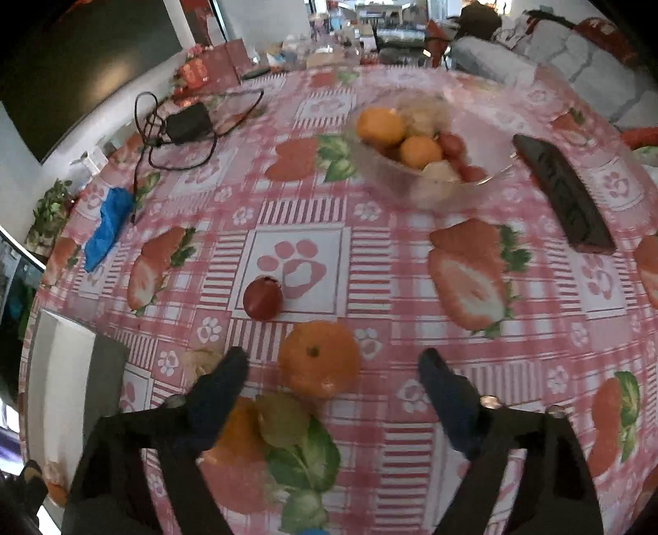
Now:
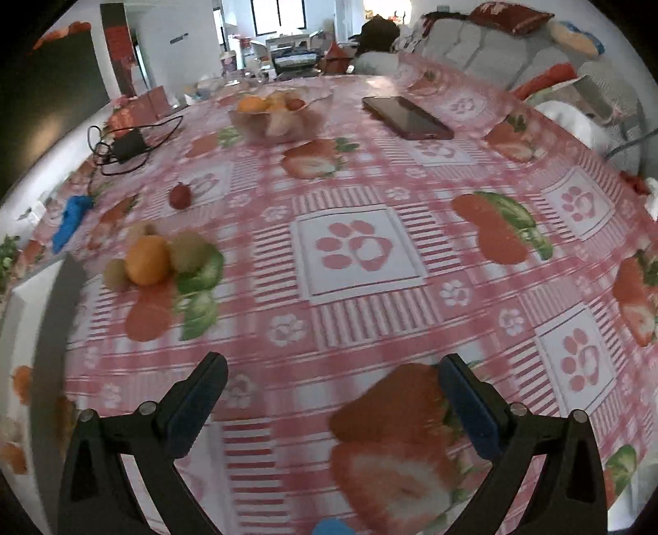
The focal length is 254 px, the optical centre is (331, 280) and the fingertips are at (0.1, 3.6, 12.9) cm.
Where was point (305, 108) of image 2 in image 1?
[483, 183]
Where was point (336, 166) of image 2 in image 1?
[504, 306]
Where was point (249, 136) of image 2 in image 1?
[375, 186]
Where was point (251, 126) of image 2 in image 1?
[383, 174]
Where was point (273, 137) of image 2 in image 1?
[419, 205]
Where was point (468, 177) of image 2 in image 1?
[617, 344]
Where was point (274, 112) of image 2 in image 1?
[430, 172]
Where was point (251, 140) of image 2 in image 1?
[378, 190]
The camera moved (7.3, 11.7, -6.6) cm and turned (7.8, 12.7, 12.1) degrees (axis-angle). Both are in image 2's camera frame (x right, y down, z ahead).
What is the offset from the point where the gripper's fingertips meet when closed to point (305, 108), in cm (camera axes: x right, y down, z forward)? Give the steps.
In image 1: (483, 183)
Lens distortion: too large to triangulate
Estimated depth: about 21.4 cm
Right of the camera: about -2.6 cm
Down from the camera: about -17.4 cm
From the fingertips = (right, down, depth) - fingertips = (-2.6, -17.4, 21.4) - (0.1, 3.6, 12.9) = (-2.7, -21.0, 8.5) cm
Between the fingers? no
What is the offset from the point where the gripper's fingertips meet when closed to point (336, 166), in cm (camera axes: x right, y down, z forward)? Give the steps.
In image 1: (504, 306)
Lens distortion: noticeable, but triangulation still works here
Without the rotation = (504, 306) rotated by (-7.8, -12.7, -12.1) degrees = (438, 309)
Shift in y = 309 - 166 = 143 px
Pixels from centre = 309 - 280 = 29 px
Depth = (focal length * move down - pixels from centre * move ahead) / shift = (254 * 11.7 - 29 * (-6.6)) / 143 = (2971.8 - (-191.4)) / 143 = 3163.2 / 143 = 22.1 cm
Right of the camera: about 0.5 cm
Down from the camera: about -10.7 cm
From the fingertips = (right, down, depth) - fingertips = (0.5, -10.7, 22.1) - (0.1, 3.6, 12.9) = (0.4, -14.3, 9.2) cm
Between the fingers? no
